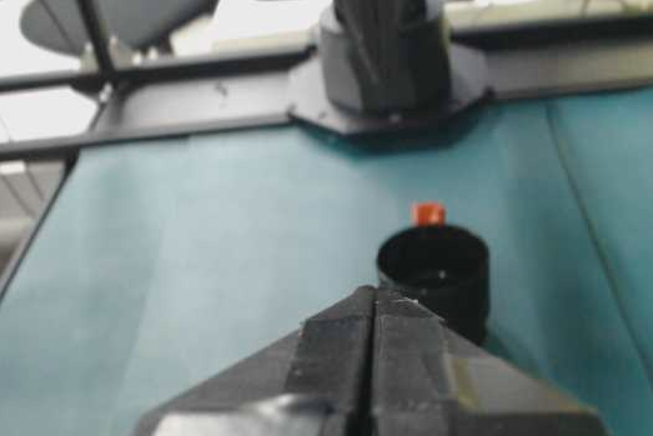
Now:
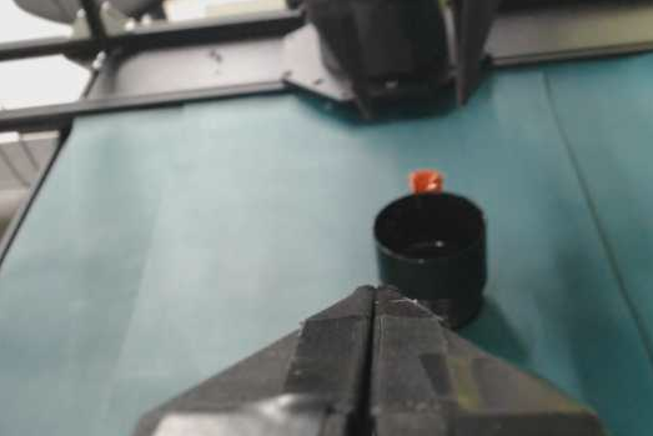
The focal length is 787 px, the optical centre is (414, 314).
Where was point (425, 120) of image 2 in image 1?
[427, 153]
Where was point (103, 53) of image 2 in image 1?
[109, 85]
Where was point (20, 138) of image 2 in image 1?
[26, 168]
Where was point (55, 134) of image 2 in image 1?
[61, 164]
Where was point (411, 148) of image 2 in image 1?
[413, 179]
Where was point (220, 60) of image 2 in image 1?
[225, 94]
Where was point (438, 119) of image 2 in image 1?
[441, 151]
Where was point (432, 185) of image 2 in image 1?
[435, 217]
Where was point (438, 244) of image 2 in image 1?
[441, 275]
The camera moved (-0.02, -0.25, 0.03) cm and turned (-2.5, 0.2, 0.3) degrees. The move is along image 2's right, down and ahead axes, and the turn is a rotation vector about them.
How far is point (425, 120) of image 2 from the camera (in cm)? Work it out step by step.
In image 1: (427, 153)
Lens distortion: small
Corrected for the turn = (427, 153) rotated by (2.5, -0.2, -0.3) degrees = (423, 117)
Parallax in y = 117 - 120 = -3 px, too small to triangulate
Estimated depth: about 72.4 cm
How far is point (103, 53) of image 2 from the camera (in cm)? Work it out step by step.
In image 1: (109, 85)
Lens distortion: small
Corrected for the turn = (109, 85) rotated by (2.5, -0.2, -0.3) degrees = (100, 49)
Parallax in y = 49 - 53 = -4 px, too small to triangulate
Estimated depth: about 93.7 cm
